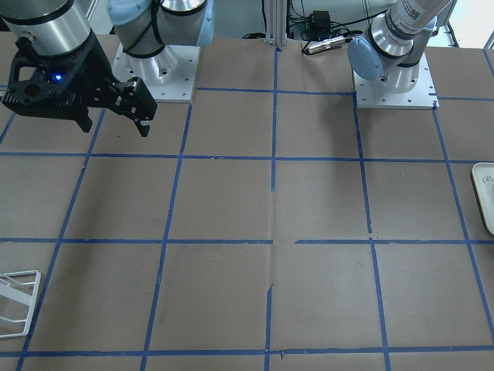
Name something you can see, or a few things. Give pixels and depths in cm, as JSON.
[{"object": "silver metal cylinder", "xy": [325, 44], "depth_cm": 118.0}, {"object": "white wire rack", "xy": [22, 287], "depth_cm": 76.8}, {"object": "aluminium frame post", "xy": [276, 34], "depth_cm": 115.8}, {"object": "black power adapter", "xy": [319, 20], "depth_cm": 226.8}, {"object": "cream plastic tray", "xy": [493, 201], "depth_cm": 93.6}]
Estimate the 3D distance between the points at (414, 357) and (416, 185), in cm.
41.9
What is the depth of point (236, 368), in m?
0.717
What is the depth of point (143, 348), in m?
0.726
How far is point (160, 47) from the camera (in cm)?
99.9
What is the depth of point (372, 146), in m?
1.006
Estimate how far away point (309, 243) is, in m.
0.853
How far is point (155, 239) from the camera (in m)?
0.839
